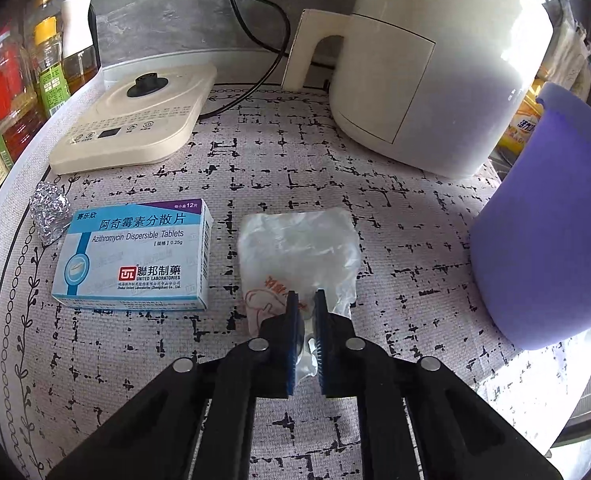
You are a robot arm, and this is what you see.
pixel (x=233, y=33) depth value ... 254 millimetres
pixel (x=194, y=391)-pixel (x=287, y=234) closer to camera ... Pixel (x=194, y=391)
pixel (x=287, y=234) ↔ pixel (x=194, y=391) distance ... 102 millimetres
